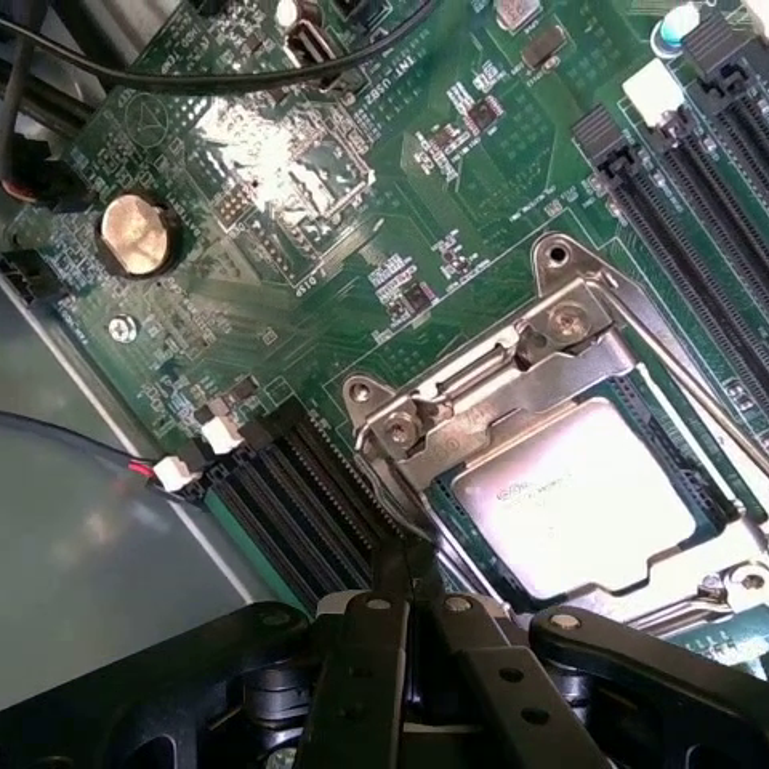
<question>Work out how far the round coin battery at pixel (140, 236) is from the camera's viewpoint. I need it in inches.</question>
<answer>I'd estimate 6.3 inches.</answer>
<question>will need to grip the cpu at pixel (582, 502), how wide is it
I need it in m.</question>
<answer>Probably around 0.043 meters.</answer>
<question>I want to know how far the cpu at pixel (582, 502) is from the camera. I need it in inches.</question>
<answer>It's about 5.6 inches away.</answer>
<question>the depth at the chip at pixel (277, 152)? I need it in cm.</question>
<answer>I'd estimate 14.7 centimeters.</answer>
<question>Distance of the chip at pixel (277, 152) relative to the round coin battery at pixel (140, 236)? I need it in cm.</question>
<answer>About 4.2 centimeters, straight-line.</answer>
